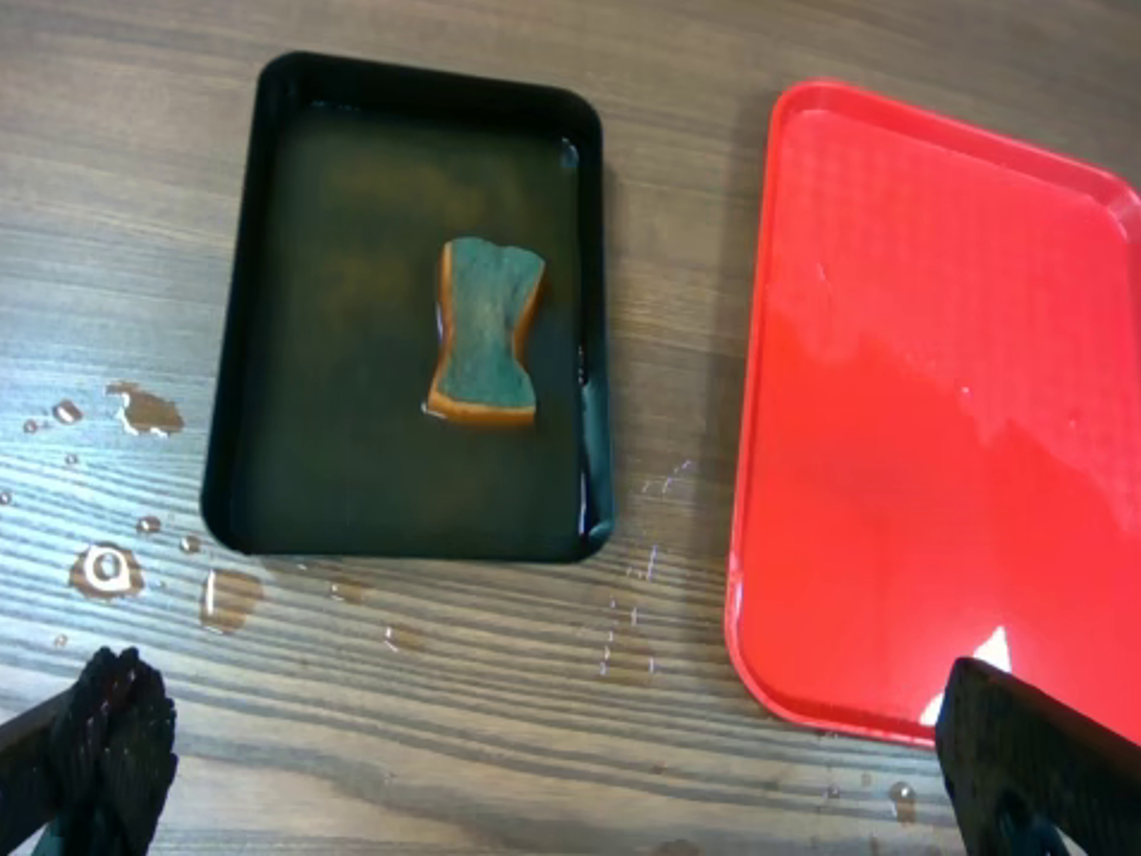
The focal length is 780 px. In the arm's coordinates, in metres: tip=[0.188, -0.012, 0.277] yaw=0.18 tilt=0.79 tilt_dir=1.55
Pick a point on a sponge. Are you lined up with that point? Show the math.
Sponge: pixel (491, 273)
Where the gripper would land if it went straight down: (428, 682)
Offset right in the image ≈ 0.019 m
Offset up in the image ≈ 0.200 m
Image right, in the arm's axes = (cos(yaw), sin(yaw)) = (cos(0.18), sin(0.18)) = (0.984, 0.179)
Image up, in the arm's axes = (-sin(yaw), cos(yaw)) = (-0.179, 0.984)
Move = offset right × image right + offset up × image up = 0.019 × (0.984, 0.179) + 0.200 × (-0.179, 0.984) = (-0.017, 0.200) m
New position = tip + move = (0.188, -0.012) + (-0.017, 0.200) = (0.171, 0.188) m
Length of the move = √((-0.017)² + 0.200²) = 0.201 m
Lined up (within 0.02 m)? 0.201 ≥ 0.02, so no
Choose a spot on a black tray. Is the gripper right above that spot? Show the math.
Black tray: pixel (405, 159)
Where the gripper would land if it went straight down: (428, 682)
Offset right in the image ≈ -0.029 m
Offset up in the image ≈ 0.281 m
Image right, in the arm's axes = (cos(yaw), sin(yaw)) = (cos(0.18), sin(0.18)) = (0.984, 0.179)
Image up, in the arm's axes = (-sin(yaw), cos(yaw)) = (-0.179, 0.984)
Move = offset right × image right + offset up × image up = -0.029 × (0.984, 0.179) + 0.281 × (-0.179, 0.984) = (-0.079, 0.271) m
New position = tip + move = (0.188, -0.012) + (-0.079, 0.271) = (0.109, 0.259) m
Length of the move = √((-0.079)² + 0.271²) = 0.282 m
Lined up (within 0.02 m)? 0.282 ≥ 0.02, so no
